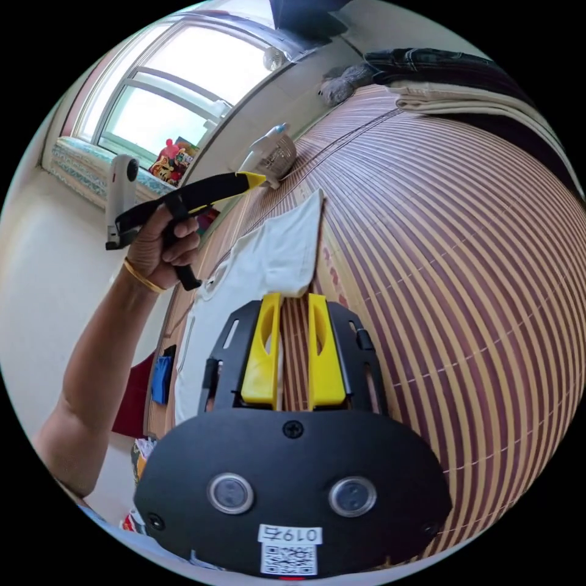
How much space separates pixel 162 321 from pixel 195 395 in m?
1.132

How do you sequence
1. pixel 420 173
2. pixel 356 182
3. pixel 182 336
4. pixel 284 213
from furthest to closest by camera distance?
pixel 182 336 → pixel 284 213 → pixel 356 182 → pixel 420 173

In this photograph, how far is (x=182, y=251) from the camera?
0.182 m

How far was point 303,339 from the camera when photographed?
204mm

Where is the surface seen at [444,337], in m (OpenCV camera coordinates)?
(0.111, 0.030, 0.096)

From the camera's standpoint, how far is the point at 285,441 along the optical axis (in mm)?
40

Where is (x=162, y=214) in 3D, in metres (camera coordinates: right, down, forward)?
(-0.144, -0.090, 0.141)

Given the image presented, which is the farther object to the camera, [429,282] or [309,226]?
[309,226]

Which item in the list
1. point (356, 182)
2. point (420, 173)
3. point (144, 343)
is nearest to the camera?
point (420, 173)

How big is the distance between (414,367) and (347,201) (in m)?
0.235

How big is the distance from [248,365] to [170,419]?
86.1 cm

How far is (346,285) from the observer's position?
0.183 m

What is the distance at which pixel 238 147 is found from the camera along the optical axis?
1.038 m

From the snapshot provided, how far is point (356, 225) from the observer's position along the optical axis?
200 mm

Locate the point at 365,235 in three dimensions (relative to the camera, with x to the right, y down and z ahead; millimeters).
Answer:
(84, -72, 184)

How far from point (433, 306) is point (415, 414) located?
0.085m

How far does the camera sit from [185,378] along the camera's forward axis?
444mm

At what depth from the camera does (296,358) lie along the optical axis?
0.201 meters

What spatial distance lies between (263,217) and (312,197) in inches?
9.64

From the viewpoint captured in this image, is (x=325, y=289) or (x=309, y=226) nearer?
(x=325, y=289)

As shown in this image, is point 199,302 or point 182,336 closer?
point 199,302

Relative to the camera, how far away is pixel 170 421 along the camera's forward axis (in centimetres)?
50.3
